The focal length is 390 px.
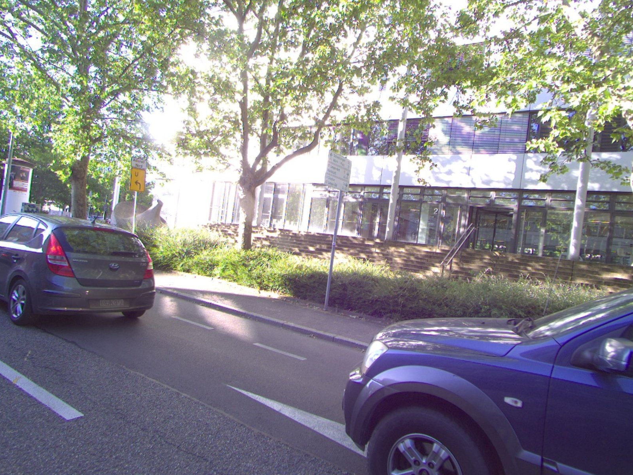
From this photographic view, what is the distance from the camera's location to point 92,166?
62.2 ft

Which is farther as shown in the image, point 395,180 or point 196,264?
point 395,180

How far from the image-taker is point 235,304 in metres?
8.86

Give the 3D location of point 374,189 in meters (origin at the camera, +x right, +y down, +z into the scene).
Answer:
(4.30, -3.41, 28.56)

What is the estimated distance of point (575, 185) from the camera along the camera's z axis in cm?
1766

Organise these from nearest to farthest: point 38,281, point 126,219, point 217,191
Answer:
point 38,281 → point 126,219 → point 217,191

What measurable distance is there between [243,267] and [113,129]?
1438 centimetres

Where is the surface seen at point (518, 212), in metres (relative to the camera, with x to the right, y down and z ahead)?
(10.00, -1.17, 19.06)

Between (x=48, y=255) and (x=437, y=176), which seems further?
(x=437, y=176)

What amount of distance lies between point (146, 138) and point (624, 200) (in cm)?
2478

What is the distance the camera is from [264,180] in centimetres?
1202

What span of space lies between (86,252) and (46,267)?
1.60 feet

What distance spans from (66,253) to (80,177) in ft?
46.2

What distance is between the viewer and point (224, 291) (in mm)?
10345

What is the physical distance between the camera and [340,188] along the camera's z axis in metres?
9.10

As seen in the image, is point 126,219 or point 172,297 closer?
point 172,297

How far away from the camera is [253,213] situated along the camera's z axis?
12.0 metres

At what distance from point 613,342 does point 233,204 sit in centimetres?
2962

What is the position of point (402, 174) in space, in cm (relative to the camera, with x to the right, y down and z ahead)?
(493, -345, 2228)

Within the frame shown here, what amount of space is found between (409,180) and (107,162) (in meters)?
17.4

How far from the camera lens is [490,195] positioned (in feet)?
79.2

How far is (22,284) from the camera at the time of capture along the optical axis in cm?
534

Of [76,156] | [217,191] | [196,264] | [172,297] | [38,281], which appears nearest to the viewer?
[38,281]
